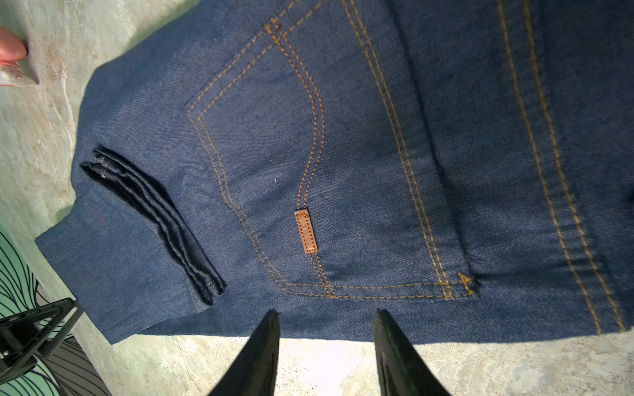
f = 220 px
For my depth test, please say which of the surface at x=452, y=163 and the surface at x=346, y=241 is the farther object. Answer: the surface at x=346, y=241
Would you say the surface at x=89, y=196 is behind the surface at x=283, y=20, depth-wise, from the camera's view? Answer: yep
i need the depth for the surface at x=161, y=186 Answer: about 187 mm
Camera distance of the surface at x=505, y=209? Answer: about 103 mm
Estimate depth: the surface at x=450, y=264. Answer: about 117 mm
